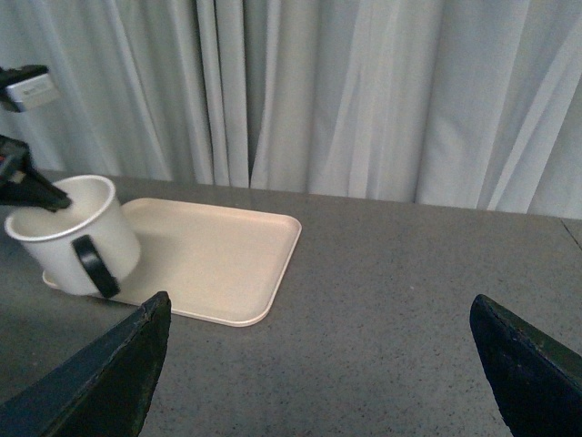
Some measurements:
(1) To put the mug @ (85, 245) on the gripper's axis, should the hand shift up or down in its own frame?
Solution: Down.
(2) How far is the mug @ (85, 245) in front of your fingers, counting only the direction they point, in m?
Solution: 0.208 metres.
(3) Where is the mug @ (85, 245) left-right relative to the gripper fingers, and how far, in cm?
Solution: Left by 20.4 centimetres.
